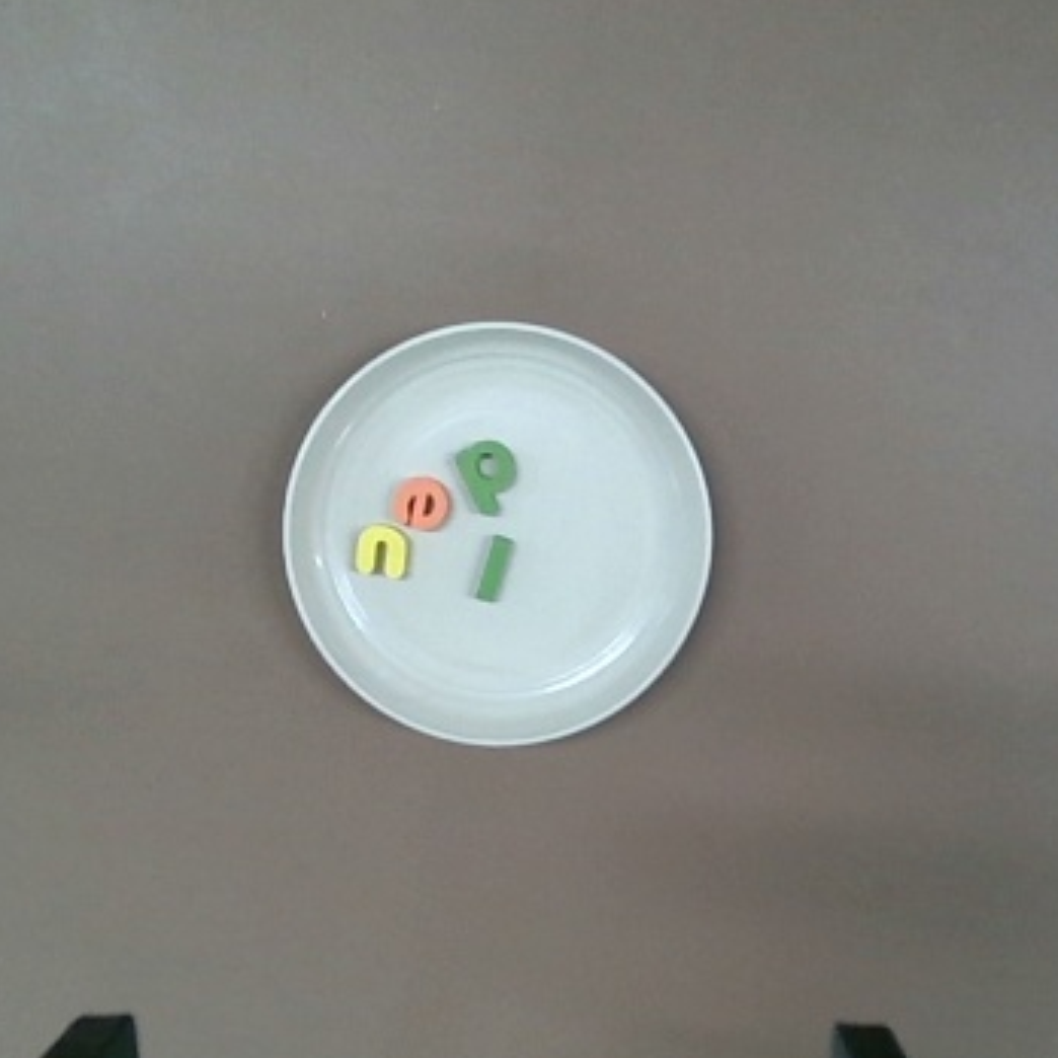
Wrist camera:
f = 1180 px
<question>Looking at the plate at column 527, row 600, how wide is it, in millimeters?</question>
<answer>197 millimeters.</answer>
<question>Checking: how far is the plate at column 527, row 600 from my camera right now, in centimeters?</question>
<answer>57.1 centimeters.</answer>
